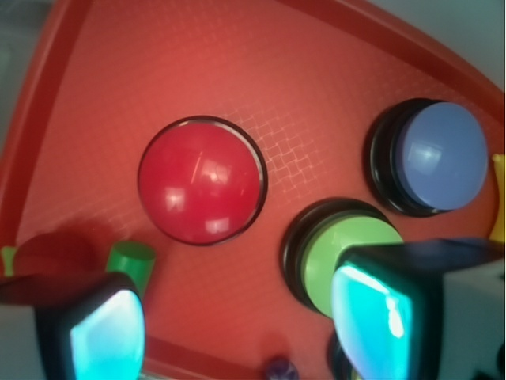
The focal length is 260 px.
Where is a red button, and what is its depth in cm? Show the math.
Position in the image: (201, 181)
Edges: (145, 210), (259, 150)
Apparent span = √((259 − 145)² + (210 − 150)²) = 129 px
Real span ≈ 7.8 cm
Distance = focal length × real span ÷ apparent span = 260 × 7.8 ÷ 129 = 15.7 cm
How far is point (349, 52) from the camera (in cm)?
18.1
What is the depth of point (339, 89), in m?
0.183
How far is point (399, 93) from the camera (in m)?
0.186
